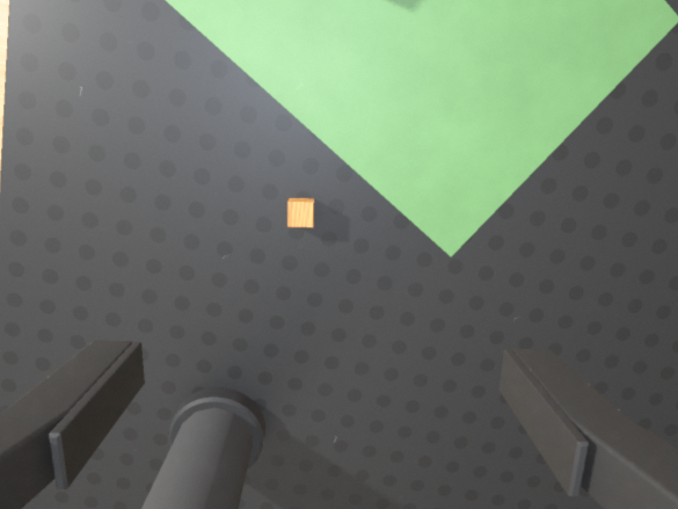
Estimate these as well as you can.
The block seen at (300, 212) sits 15.5 in from the camera.
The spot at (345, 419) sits 18.5 in from the camera.
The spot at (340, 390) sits 18.2 in from the camera.
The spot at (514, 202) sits 16.5 in from the camera.
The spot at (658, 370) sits 18.4 in from the camera.
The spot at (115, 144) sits 15.6 in from the camera.
